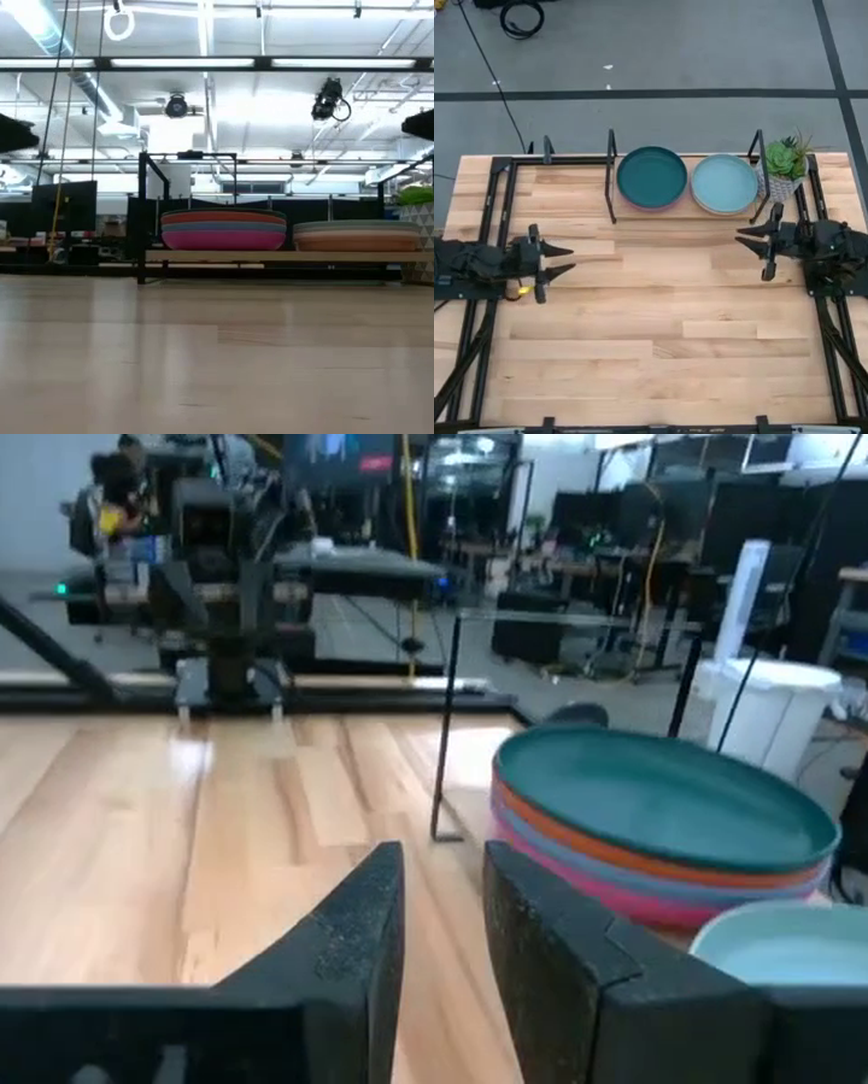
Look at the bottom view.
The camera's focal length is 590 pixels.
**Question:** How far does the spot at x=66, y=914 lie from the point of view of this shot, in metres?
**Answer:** 0.34 metres.

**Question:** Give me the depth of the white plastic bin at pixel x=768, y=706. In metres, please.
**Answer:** 2.34 metres.

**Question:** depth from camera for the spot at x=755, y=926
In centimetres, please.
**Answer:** 28 centimetres.

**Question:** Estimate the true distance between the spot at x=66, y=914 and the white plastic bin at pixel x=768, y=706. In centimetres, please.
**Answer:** 253 centimetres.

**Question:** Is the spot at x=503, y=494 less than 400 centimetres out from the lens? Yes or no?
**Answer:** No.

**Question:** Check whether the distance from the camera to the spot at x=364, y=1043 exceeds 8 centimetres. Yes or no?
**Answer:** No.

